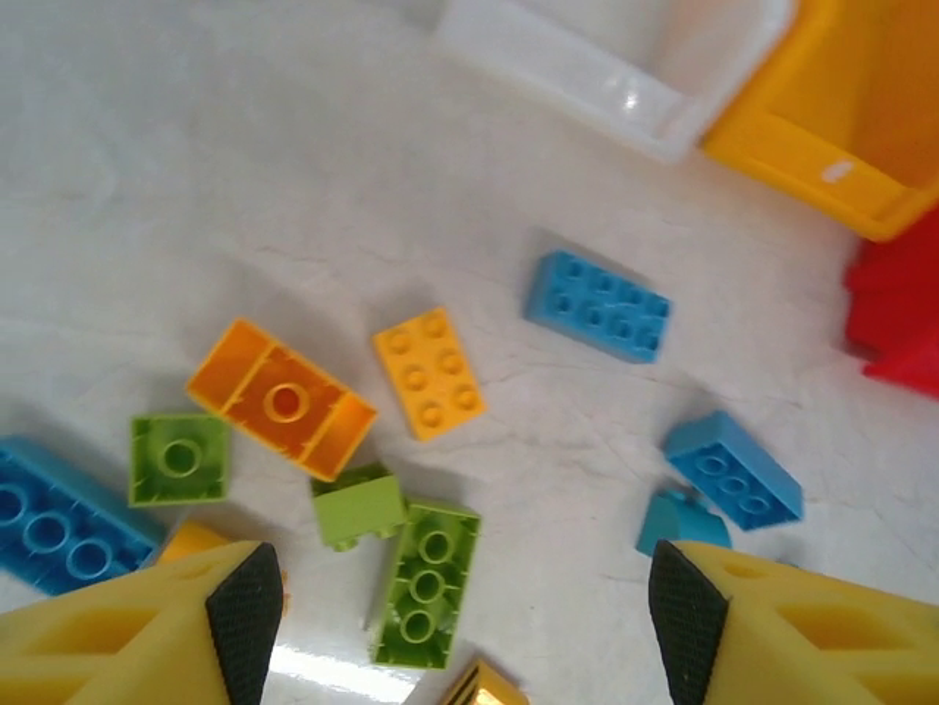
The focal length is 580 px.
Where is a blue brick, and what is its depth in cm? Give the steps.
Pixel: (578, 300)
Opposite edges: (534, 280), (664, 333)
Apparent span = √((664 - 534)² + (333 - 280)²) = 140 px
True span ≈ 6.6 cm
Distance from the camera = focal length · true span / apparent span = 580 · 6.6 / 140 = 27.3 cm
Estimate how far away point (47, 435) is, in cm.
21.0
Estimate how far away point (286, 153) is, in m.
0.238
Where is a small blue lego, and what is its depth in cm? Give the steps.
Pixel: (712, 451)
Opposite edges: (684, 424), (784, 522)
Apparent span = √((784 - 684)² + (522 - 424)²) = 140 px
True span ≈ 6.7 cm
Distance from the camera = focal length · true span / apparent span = 580 · 6.7 / 140 = 27.8 cm
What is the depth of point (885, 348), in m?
0.297
